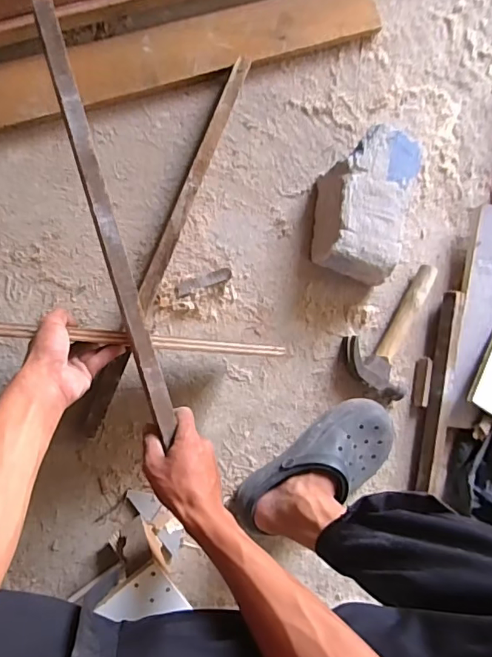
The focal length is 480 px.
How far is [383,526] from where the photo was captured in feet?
1.917

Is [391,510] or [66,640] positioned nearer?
[66,640]

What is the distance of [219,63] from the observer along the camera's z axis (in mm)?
780

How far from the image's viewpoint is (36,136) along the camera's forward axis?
0.706 meters

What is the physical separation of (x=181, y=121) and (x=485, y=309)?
1.861 feet

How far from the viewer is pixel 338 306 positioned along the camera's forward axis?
32.71 inches

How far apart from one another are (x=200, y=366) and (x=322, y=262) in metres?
0.248

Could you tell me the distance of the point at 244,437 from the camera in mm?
766

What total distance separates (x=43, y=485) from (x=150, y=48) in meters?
0.667

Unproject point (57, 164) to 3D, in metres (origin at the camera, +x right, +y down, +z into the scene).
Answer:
(-0.288, -0.238, 0.714)

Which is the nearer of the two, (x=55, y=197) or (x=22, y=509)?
(x=22, y=509)

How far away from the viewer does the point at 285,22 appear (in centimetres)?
82.9

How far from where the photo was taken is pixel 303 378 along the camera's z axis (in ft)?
2.639

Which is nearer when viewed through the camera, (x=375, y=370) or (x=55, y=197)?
(x=55, y=197)

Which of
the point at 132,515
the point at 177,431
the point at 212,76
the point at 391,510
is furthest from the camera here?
the point at 212,76

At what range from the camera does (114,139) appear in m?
0.741

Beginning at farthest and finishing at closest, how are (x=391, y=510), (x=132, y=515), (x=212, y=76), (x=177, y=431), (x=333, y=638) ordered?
1. (x=212, y=76)
2. (x=132, y=515)
3. (x=391, y=510)
4. (x=177, y=431)
5. (x=333, y=638)

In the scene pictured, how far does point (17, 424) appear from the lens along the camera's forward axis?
0.399m

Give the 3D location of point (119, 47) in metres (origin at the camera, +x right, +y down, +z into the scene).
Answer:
(-0.196, -0.405, 0.741)

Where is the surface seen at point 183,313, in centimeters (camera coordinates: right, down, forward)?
(-10.3, -1.7, 74.8)

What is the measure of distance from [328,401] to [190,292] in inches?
11.25

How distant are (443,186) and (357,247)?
23.6cm

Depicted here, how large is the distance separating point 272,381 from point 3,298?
0.434 meters
